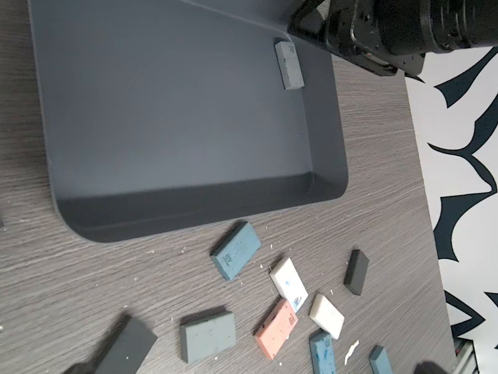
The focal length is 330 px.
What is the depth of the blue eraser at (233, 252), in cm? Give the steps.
Real size ≈ 4.6 cm
Opposite edges: (218, 270), (253, 230)
Size in pixels = sqrt((253 - 218)^2 + (270 - 230)^2) = 53 px
Depth = focal length * real size / size in pixels = 330 * 4.6 / 53 = 28.6 cm
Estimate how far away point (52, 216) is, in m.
0.204
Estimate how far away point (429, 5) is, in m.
0.197
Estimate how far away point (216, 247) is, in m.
0.281
